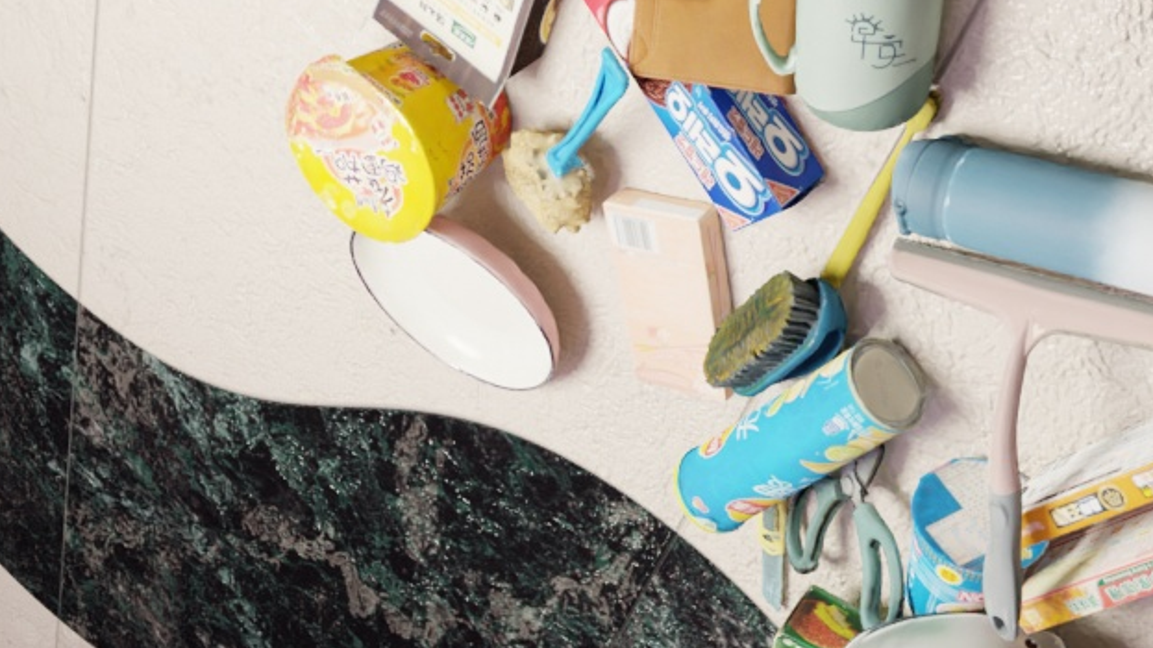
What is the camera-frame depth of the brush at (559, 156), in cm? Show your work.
Opposite edges: (606, 48), (549, 231)
True size parallel to the image plane ≈ 13.1 cm
Size in pixels = √((606 − 549)² + (231 − 48)²) = 192 px
Focal length ≈ 1700 px
Depth = focal length × true size ÷ size in pixels = 1700 × 13.1 ÷ 192 = 116.0 cm
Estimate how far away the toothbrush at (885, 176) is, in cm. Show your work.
Opposite edges: (937, 89), (829, 283)
True size parallel to the image plane ≈ 14.5 cm
Size in pixels = √((937 − 829)² + (283 − 89)²) = 222 px
Depth = focal length × true size ÷ size in pixels = 1700 × 14.5 ÷ 222 = 111.0 cm
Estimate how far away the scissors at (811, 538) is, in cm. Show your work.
Opposite edges: (844, 468), (871, 629)
True size parallel to the image plane ≈ 12.3 cm
Size in pixels = √((871 − 844)² + (629 − 468)²) = 163 px
Depth = focal length × true size ÷ size in pixels = 1700 × 12.3 ÷ 163 = 128.3 cm
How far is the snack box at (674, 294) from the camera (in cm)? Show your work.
Opposite edges: (656, 193), (698, 394)
True size parallel to the image plane ≈ 15.2 cm
Size in pixels = √((698 − 656)² + (394 − 193)²) = 205 px
Depth = focal length × true size ÷ size in pixels = 1700 × 15.2 ÷ 205 = 126.0 cm
